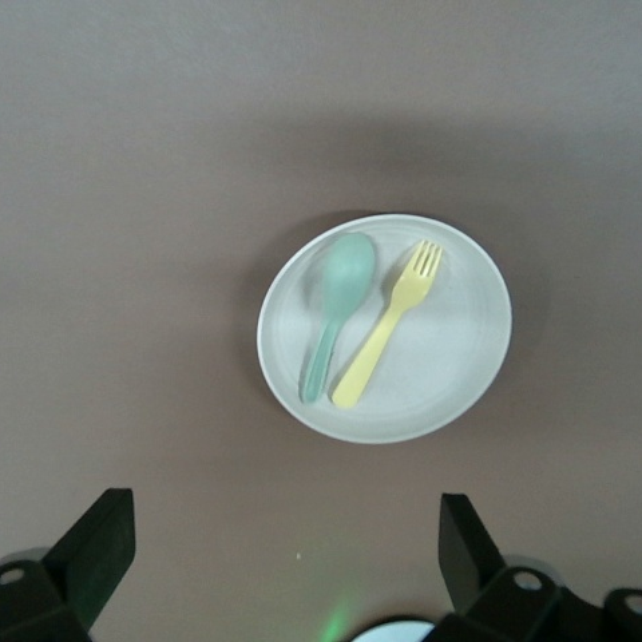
Operator: Facing the lens head-on, would the small off-white plate located at (x=451, y=355) be off to your left or right?
Robot: left
Operator: After a vertical flip (top swapped with bottom), which half of the image would the part of the small off-white plate located at (x=451, y=355) be in, left or right?
Robot: right
